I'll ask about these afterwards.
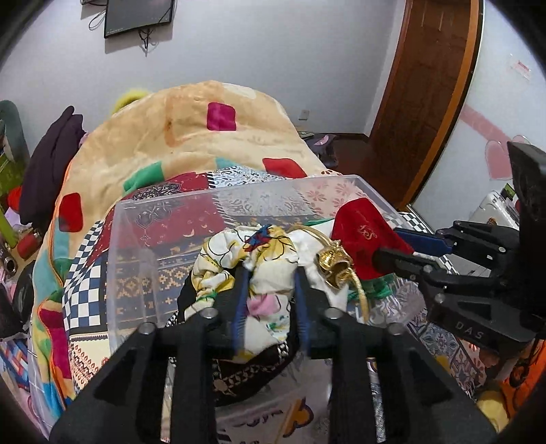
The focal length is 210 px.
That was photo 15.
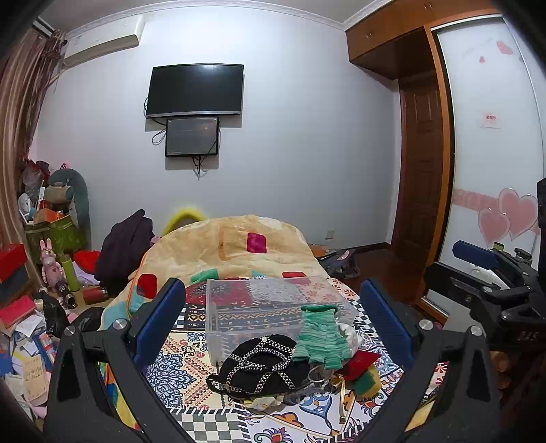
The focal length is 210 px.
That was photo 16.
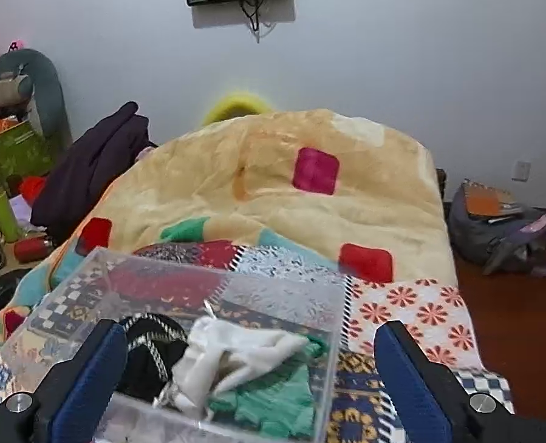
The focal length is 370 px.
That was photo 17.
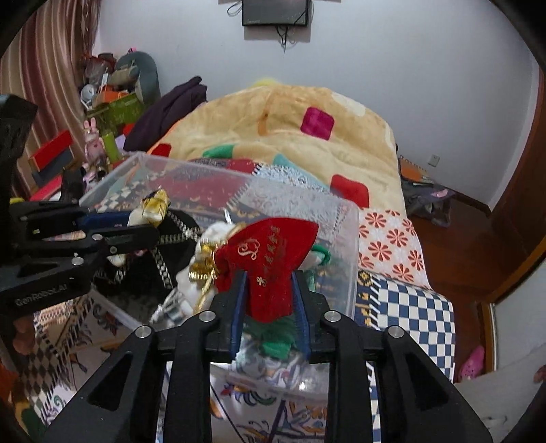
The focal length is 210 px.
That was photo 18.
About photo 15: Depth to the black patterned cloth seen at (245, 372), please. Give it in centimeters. 9.7 cm
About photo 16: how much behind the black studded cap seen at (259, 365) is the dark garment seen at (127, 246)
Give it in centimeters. 49.5 cm
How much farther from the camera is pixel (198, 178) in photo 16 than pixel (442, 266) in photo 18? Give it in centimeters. 66.8 cm
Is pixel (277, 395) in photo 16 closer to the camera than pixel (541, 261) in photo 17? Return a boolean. true
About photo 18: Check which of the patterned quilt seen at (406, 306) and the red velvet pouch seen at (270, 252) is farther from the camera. the patterned quilt
